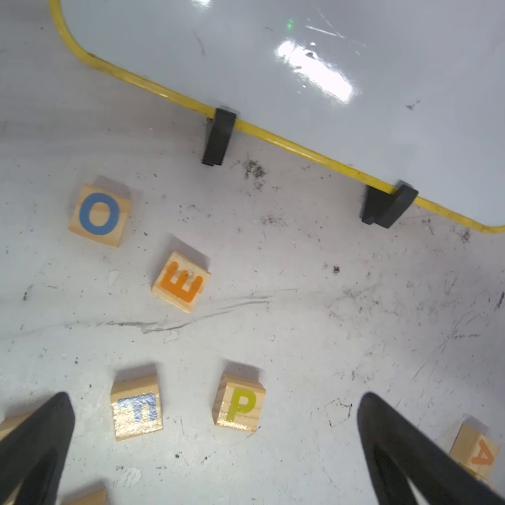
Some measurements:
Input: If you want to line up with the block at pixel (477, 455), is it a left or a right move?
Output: Right.
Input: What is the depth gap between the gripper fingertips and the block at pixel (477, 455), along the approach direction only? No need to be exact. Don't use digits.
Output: Eight centimetres.
